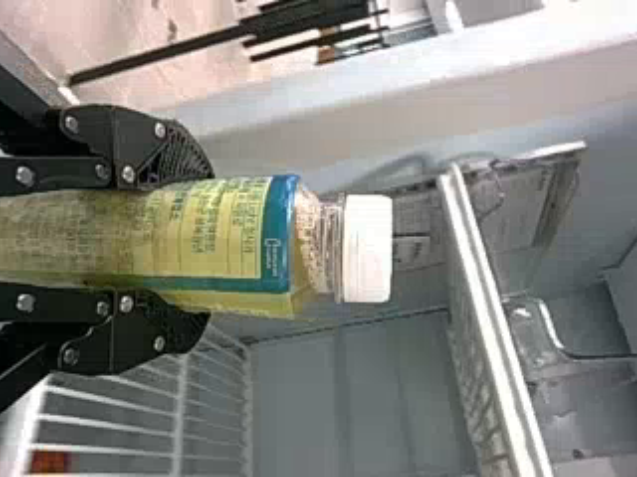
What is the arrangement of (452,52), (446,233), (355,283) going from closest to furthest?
(355,283)
(452,52)
(446,233)

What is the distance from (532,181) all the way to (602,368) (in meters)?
0.148

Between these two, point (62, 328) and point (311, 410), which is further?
point (311, 410)

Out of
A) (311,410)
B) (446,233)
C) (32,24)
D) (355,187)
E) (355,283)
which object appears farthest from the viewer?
(32,24)

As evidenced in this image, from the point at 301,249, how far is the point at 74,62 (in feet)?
4.194

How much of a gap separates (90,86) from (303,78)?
1.147m

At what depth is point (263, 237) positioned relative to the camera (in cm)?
13.4

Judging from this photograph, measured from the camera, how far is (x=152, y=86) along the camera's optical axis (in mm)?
1502

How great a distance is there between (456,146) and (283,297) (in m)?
0.196

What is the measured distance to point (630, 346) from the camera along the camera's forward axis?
0.475 m

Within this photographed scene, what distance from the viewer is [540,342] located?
0.223 m

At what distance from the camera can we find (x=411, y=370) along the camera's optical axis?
1.813 ft

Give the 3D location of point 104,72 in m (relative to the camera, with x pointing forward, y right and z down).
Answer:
(1.117, -0.535, -0.418)

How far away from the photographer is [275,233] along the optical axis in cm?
13.3

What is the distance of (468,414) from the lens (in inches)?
19.02

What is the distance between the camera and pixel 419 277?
1.508 ft

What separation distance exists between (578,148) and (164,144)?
0.270m

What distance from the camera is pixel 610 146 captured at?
291mm

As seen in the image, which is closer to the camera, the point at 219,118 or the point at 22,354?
the point at 22,354

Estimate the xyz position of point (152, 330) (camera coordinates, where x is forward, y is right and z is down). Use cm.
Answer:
(15.0, -5.6, 3.1)

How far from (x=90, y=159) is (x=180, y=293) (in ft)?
0.163

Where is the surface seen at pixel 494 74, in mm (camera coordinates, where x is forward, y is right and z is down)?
(235, 99, -92)

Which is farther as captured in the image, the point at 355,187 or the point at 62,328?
the point at 355,187
